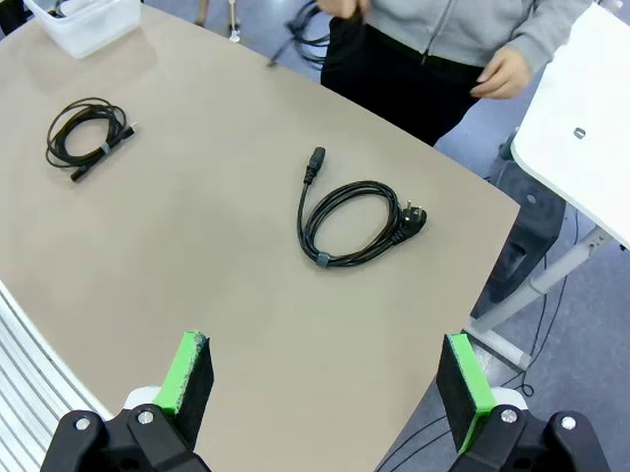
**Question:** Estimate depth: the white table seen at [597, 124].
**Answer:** 76.1 centimeters

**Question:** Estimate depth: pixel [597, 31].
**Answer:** 101.8 centimeters

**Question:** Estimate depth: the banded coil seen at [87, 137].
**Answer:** 61.1 centimeters

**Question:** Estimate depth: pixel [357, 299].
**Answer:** 51.8 centimeters

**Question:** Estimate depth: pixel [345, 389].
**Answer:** 46.3 centimeters

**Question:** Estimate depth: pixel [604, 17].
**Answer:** 109.7 centimeters

